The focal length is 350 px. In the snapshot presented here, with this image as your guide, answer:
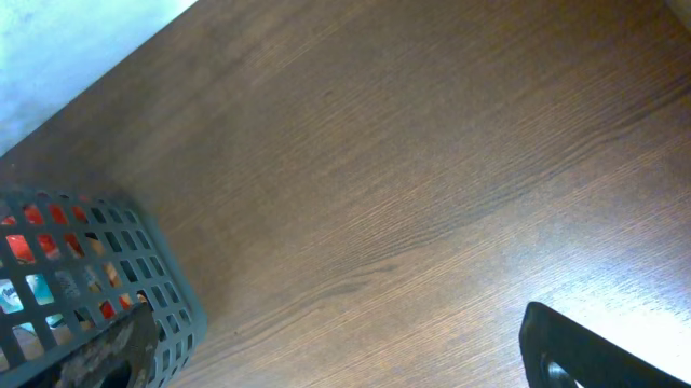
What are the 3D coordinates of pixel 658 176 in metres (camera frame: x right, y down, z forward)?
(0.316, -0.016, 0.347)

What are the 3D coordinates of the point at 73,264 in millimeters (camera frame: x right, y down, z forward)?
(-240, 65, 311)

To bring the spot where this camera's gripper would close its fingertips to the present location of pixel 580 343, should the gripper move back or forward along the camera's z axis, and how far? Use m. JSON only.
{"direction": "back", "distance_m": 0.023}

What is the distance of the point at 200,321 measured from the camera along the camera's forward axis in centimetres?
43.0

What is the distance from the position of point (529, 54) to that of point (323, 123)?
238 mm

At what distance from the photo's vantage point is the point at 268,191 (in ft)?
1.407

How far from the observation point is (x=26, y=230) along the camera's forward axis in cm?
28.9

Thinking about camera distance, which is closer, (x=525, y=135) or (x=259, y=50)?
(x=525, y=135)

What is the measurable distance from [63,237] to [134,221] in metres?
0.130

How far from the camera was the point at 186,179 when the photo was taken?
1.483 feet

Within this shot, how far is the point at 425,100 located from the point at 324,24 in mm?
155

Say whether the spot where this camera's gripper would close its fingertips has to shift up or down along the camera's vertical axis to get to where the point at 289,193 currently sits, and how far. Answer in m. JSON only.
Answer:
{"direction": "up", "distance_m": 0.034}

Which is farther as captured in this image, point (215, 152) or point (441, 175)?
point (215, 152)

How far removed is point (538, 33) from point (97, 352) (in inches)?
17.66

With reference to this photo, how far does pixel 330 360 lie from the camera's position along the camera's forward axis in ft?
1.337

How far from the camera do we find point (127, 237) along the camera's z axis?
414mm

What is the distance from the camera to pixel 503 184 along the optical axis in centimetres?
37.6

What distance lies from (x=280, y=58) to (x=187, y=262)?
284 millimetres

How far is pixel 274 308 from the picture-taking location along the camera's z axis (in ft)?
1.387

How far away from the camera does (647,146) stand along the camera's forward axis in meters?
0.350

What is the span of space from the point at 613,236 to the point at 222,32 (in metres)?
0.507

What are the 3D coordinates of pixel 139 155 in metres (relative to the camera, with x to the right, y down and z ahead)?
(-0.272, -0.050, 0.467)

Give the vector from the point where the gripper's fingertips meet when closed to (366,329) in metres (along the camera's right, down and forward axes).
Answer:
(0.028, 0.122, 0.306)

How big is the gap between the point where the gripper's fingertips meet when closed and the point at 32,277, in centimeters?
30.8

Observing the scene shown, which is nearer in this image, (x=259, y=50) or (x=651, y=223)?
(x=651, y=223)
